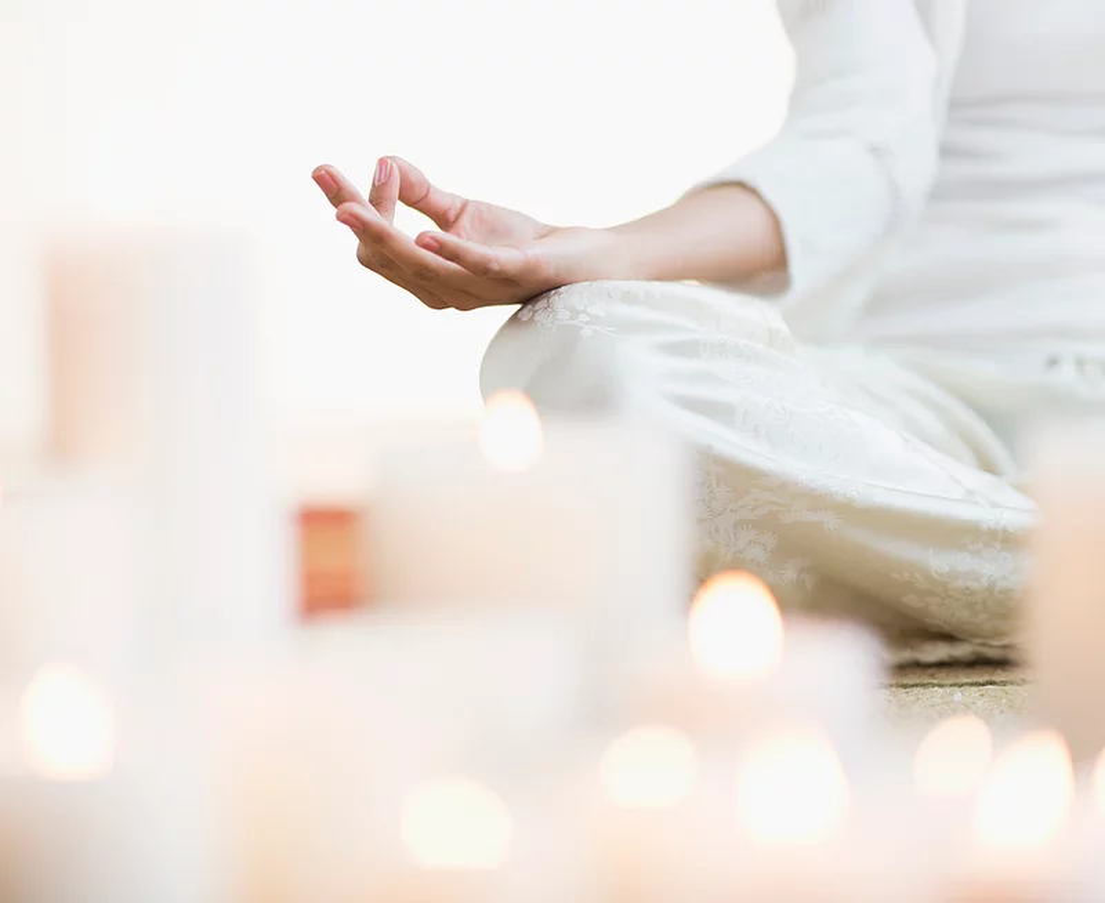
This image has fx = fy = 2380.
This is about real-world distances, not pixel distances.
Judging from the image, how far is point (55,523) from point (33,605)? Roughly 0.026 m.
How far from the camera would you say the white pants is? Roughly 1.348 m.
I want to know how far point (260,493) is from the camera. Roughly 0.773 m.
Can you tell me whether point (1042,86) or point (33,605) is closer to the camera? Point (33,605).
What distance is point (55,523) from the camera at? Roughly 0.735 m.
Give the 3D distance separating point (1042,86) and the white pants @ (804,456). Roughly 0.375 m.
